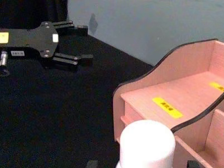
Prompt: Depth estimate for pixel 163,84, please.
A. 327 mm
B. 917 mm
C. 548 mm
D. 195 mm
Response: A.

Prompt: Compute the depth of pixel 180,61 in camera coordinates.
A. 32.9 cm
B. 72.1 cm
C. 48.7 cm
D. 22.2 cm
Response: A.

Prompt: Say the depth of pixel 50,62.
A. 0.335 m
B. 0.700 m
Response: A.

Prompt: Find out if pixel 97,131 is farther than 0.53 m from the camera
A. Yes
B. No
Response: B.

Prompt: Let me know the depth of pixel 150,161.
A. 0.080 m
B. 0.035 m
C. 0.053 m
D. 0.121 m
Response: D.

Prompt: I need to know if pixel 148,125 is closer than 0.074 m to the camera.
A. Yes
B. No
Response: B.

